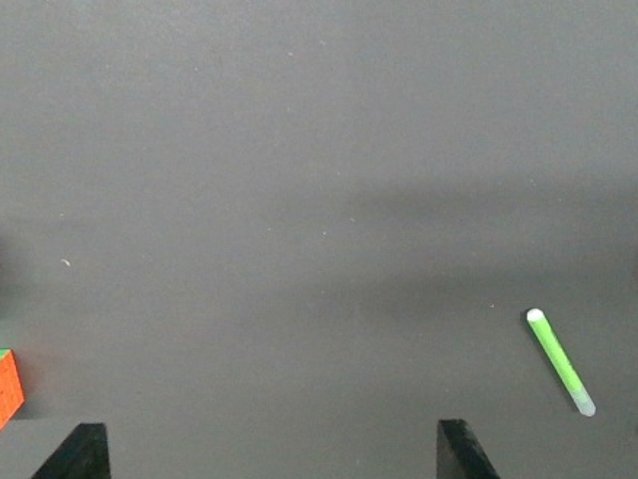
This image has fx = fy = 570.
Of the two, the spot at x=415, y=76 and the spot at x=414, y=472, which one is farther back? Tell me briefly.
The farther one is the spot at x=414, y=472.
Depth estimate for the spot at x=328, y=29, please. Round it. Tell me briefly.
Estimated at 0.46 metres.
At what distance from the camera does the spot at x=120, y=446 appear? Round it. Tell me briefly.
Its depth is about 0.58 metres.
